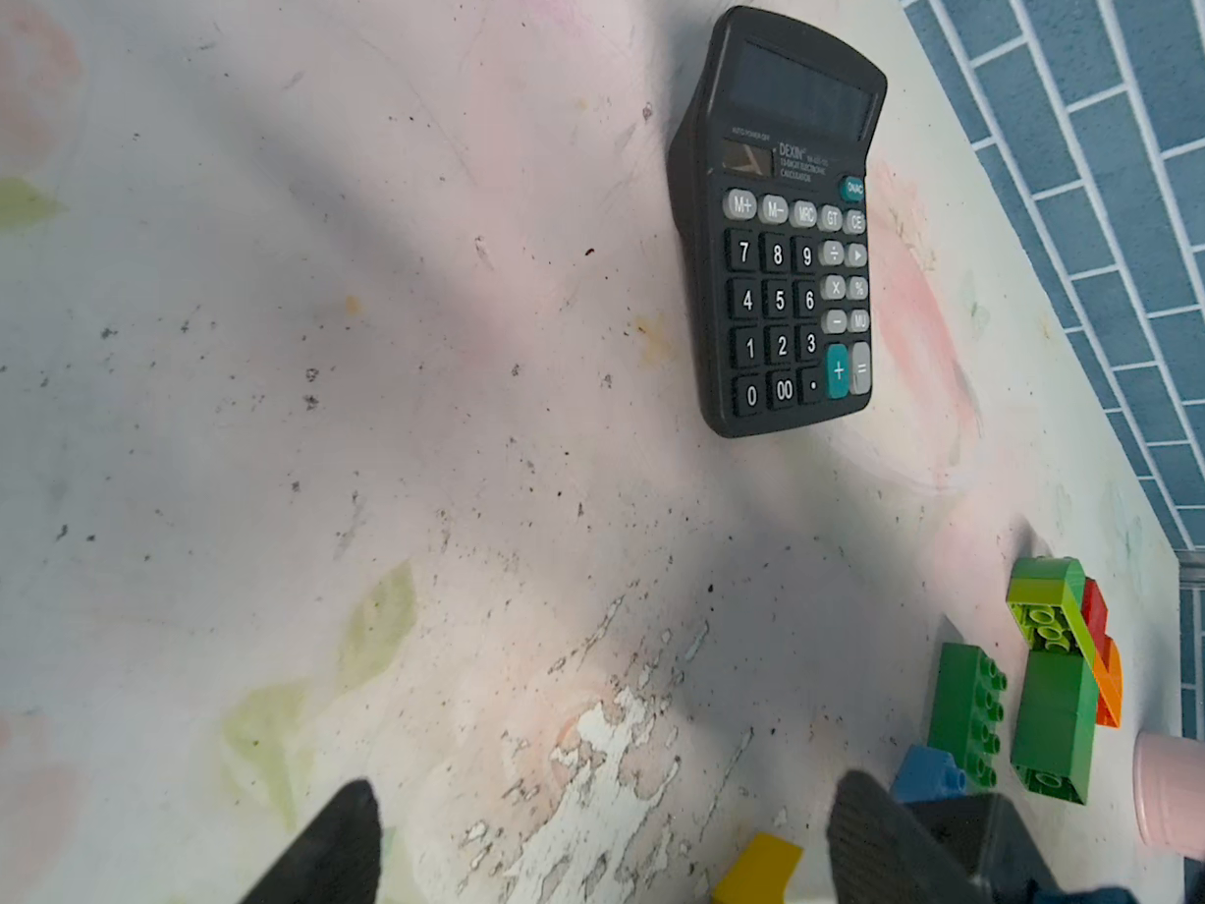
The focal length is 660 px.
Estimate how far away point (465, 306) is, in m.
0.195
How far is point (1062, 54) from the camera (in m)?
0.444
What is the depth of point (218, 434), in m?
0.151
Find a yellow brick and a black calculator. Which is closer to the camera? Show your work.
Yellow brick: at (749, 897), depth ≈ 23.1 cm
Black calculator: at (776, 128), depth ≈ 25.9 cm
Comparison: 23.1 < 25.9
Closer to the camera: yellow brick
